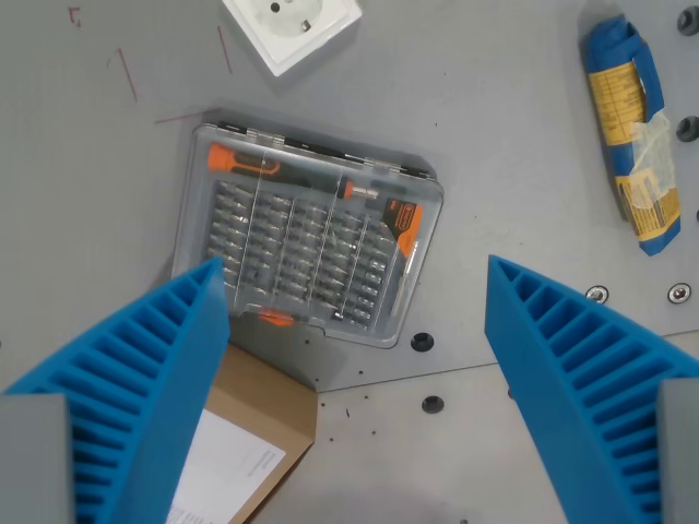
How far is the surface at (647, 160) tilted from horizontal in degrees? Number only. 1
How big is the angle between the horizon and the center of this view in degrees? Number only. 66
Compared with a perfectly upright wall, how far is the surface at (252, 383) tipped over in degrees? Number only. 1
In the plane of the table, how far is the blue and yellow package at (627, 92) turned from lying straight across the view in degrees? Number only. 68
